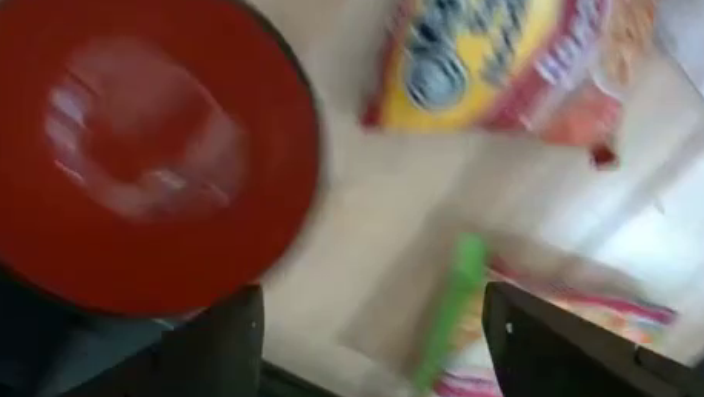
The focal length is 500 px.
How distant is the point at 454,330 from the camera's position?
0.781 feet

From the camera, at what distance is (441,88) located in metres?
0.184

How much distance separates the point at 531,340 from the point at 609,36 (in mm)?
143

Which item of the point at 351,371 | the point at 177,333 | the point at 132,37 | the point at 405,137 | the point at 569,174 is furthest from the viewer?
the point at 351,371

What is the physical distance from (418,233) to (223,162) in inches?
4.74

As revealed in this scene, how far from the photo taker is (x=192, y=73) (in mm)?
148

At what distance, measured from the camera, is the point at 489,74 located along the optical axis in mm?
178

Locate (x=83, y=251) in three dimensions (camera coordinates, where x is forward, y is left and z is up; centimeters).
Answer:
(15.7, 8.7, -1.7)

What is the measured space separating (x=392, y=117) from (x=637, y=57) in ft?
0.315

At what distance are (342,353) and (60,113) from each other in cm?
18.7

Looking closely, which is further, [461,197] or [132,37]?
[461,197]

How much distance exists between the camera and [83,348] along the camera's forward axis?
8.11 inches

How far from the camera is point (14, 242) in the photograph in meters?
0.148

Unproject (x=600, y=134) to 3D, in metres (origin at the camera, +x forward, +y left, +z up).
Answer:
(0.208, -0.102, 0.026)

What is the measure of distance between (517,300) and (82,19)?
0.425 feet

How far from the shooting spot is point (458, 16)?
0.168 m

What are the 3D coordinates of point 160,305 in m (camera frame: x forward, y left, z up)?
(0.163, 0.064, -0.036)

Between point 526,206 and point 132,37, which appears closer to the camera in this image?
point 132,37

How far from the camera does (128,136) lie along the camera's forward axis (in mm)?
155

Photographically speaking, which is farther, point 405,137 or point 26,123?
point 405,137

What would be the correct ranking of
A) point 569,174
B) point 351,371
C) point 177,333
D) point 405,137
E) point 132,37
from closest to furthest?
point 177,333 → point 132,37 → point 405,137 → point 569,174 → point 351,371

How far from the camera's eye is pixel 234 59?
0.467 feet
